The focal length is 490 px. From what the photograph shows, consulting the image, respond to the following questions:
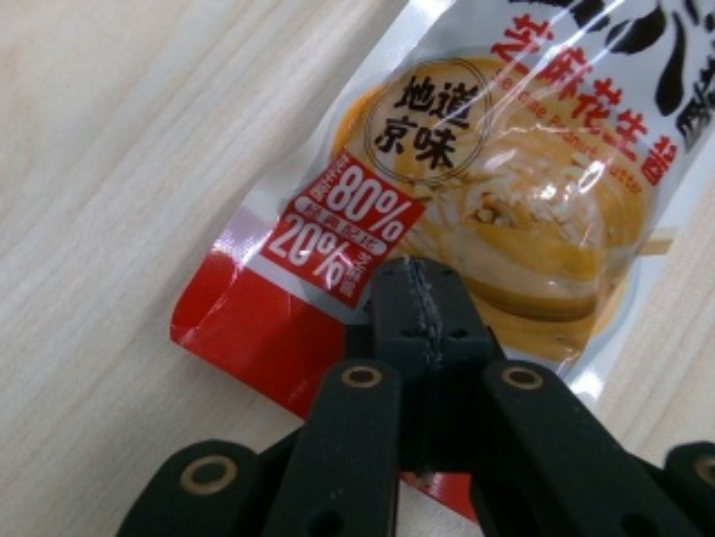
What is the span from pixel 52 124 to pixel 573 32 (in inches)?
4.78

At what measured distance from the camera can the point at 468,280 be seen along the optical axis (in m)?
0.095

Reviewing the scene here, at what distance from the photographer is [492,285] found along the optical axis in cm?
9.4

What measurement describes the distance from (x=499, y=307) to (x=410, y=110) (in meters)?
0.050

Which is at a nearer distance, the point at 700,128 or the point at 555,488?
the point at 555,488

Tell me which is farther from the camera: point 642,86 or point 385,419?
point 642,86

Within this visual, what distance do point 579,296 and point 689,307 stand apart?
1.88 inches

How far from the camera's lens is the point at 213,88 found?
4.59 inches

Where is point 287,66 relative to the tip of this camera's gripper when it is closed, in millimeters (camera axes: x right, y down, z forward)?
(-30, -58, 7)

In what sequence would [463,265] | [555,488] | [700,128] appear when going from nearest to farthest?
[555,488], [463,265], [700,128]

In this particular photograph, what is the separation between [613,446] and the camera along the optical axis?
0.178 feet

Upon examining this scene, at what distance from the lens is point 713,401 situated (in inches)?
4.96

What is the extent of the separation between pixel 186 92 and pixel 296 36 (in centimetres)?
3.1

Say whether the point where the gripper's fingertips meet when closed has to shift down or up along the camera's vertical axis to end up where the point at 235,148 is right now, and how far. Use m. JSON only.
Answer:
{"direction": "up", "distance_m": 0.036}

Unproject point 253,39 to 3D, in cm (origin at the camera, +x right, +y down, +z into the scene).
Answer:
(-2.6, -5.7, 12.0)

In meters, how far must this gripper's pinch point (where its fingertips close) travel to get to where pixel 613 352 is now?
0.054

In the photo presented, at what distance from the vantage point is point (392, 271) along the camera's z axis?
0.092 meters

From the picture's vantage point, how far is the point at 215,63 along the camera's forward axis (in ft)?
0.386

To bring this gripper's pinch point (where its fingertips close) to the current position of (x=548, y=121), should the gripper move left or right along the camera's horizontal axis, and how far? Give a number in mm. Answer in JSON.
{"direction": "right", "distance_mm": 32}

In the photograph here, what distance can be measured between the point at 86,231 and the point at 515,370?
0.307 ft

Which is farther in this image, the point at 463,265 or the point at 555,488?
the point at 463,265

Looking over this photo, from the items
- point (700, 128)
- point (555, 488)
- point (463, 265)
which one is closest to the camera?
point (555, 488)

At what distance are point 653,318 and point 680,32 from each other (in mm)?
71

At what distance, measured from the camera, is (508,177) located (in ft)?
0.352

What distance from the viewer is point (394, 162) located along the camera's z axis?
0.111 metres

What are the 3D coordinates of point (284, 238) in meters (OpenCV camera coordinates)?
(-0.016, -0.007, 0.109)

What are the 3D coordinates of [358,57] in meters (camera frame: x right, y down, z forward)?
(0.000, -0.054, 0.124)
